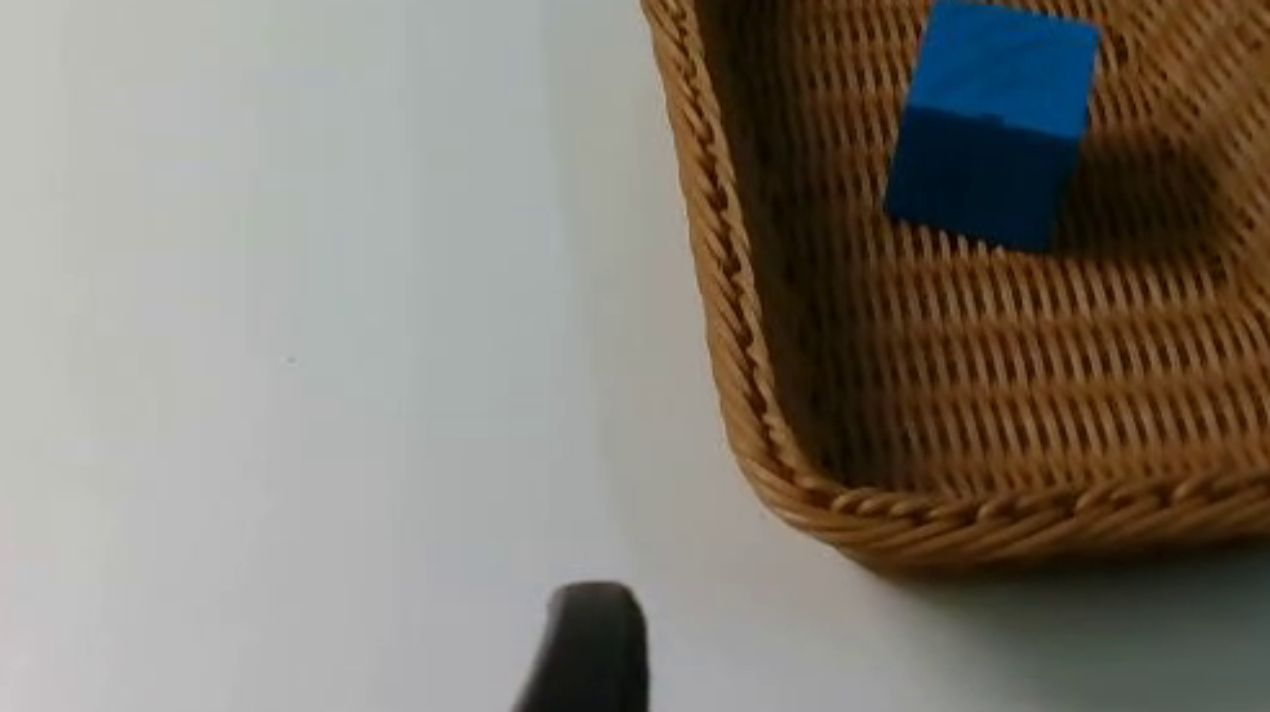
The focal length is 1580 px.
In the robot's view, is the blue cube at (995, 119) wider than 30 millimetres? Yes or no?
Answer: Yes.
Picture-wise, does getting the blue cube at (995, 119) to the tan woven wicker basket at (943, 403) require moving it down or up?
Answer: down
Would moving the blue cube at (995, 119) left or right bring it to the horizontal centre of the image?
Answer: left
